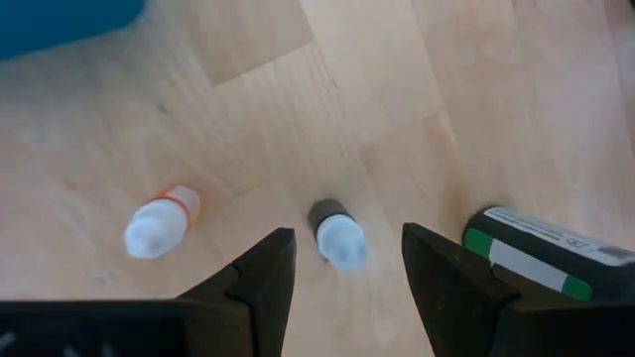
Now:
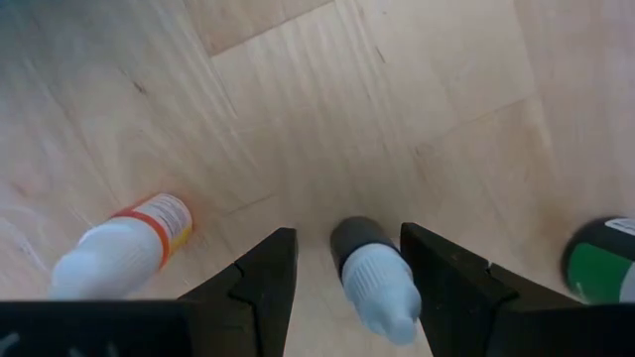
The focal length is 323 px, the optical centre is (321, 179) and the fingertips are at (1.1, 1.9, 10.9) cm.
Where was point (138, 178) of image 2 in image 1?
[159, 173]
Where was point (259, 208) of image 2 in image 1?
[252, 194]
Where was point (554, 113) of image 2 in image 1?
[457, 121]
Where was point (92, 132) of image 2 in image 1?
[125, 140]
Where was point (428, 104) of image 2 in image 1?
[369, 117]
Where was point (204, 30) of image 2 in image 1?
[210, 67]
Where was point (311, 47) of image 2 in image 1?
[286, 79]
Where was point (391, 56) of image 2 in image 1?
[343, 84]
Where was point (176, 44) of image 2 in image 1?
[188, 76]
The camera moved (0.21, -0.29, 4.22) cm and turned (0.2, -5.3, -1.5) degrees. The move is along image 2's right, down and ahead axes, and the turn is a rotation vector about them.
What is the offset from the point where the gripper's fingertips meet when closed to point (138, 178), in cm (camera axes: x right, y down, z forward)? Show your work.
Same point in image 1: (159, 173)
Lens distortion: small
Corrected for the turn = (159, 173) rotated by (-0.2, 5.3, 1.5) degrees = (195, 171)
Disparity in x = 195 − 138 = 57 px
Pixels from centre = 195 − 321 = -126 px
Depth = (focal length × move right − pixels from centre × move ahead) / disparity = (323 × 0.21 − (-126) × 4.22) / 57 = (67.83 − (-531.72)) / 57 = 599.55 / 57 = 10.5 cm
Right of the camera = (x − centre x) × depth / focal length = (138 − 321) × 10.5 / 323 = -5.9 cm
Down from the camera = (y − centre y) × depth / focal length = (178 − 179) × 10.5 / 323 = 0.0 cm
Offset = (right, down, depth) − fingertips = (-5.9, 0.0, 10.5) − (1.1, 1.9, 10.9) = (-7.0, -1.9, -0.4) cm
Between the fingers? no
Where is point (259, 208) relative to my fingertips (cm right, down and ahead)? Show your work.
Same point in image 1: (252, 194)
Lens distortion: small
Corrected for the turn = (252, 194) rotated by (-0.2, 5.3, 1.5) degrees = (282, 193)
Disparity in x = 282 − 259 = 23 px
Pixels from centre = 282 − 321 = -39 px
Depth = (focal length × move right − pixels from centre × move ahead) / disparity = (323 × 0.21 − (-39) × 4.22) / 23 = (67.83 − (-164.58)) / 23 = 232.41 / 23 = 10.1 cm
Right of the camera = (x − centre x) × depth / focal length = (259 − 321) × 10.1 / 323 = -1.9 cm
Down from the camera = (y − centre y) × depth / focal length = (208 − 179) × 10.1 / 323 = 0.9 cm
Offset = (right, down, depth) − fingertips = (-1.9, 0.9, 10.1) − (1.1, 1.9, 10.9) = (-3.0, -1.0, -0.8) cm
Between the fingers? maybe
